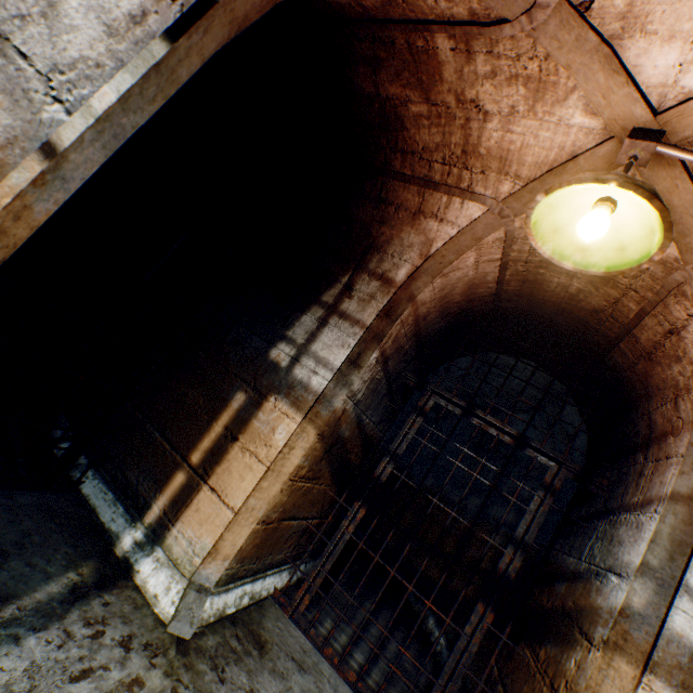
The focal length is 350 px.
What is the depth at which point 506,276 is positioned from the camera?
2547 mm

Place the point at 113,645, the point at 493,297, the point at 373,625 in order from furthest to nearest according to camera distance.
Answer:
the point at 373,625 → the point at 493,297 → the point at 113,645

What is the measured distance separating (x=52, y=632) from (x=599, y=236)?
2768mm

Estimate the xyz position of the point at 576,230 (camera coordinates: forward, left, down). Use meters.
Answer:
(1.48, -0.98, -0.50)

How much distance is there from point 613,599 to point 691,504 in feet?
1.90

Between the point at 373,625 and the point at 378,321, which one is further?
the point at 373,625

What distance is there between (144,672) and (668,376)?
3091 mm

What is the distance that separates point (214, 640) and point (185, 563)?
0.45 metres

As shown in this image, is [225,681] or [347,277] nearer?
[225,681]

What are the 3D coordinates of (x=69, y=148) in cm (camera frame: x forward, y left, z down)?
(70, 56, -40)

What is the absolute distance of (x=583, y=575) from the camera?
2.09m

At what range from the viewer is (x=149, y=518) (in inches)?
89.4

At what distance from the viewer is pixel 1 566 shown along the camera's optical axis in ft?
5.24

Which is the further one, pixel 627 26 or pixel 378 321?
pixel 378 321

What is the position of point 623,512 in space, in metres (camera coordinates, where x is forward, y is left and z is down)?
(2.04, -1.63, 0.98)

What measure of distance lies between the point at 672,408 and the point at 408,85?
2.29 metres

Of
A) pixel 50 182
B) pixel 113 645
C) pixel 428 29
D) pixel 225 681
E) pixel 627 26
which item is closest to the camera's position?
pixel 50 182

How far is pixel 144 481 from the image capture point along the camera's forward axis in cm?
239

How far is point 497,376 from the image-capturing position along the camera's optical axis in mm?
4363

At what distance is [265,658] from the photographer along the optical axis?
213 centimetres

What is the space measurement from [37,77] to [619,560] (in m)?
2.78

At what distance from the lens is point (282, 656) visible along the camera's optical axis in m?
2.24

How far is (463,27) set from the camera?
1360mm
